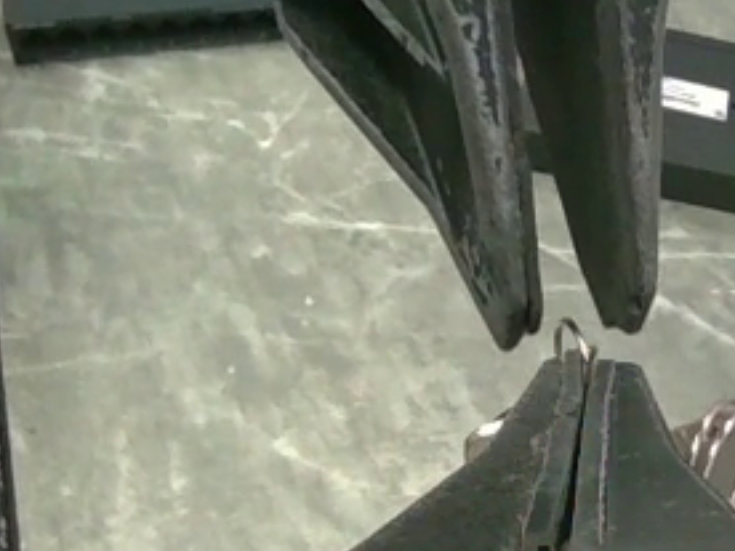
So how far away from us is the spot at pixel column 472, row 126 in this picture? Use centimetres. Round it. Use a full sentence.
Looking through the camera, the spot at pixel column 472, row 126 is about 16 cm away.
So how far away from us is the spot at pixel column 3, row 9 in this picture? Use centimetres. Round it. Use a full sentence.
Looking through the camera, the spot at pixel column 3, row 9 is about 59 cm away.
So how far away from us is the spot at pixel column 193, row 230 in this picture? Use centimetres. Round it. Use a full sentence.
Looking through the camera, the spot at pixel column 193, row 230 is about 53 cm away.
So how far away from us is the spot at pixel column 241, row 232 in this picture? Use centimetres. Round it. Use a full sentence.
Looking through the camera, the spot at pixel column 241, row 232 is about 53 cm away.
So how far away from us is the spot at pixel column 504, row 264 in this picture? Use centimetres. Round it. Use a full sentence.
Looking through the camera, the spot at pixel column 504, row 264 is about 16 cm away.
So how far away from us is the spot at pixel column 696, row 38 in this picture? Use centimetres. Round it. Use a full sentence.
Looking through the camera, the spot at pixel column 696, row 38 is about 58 cm away.
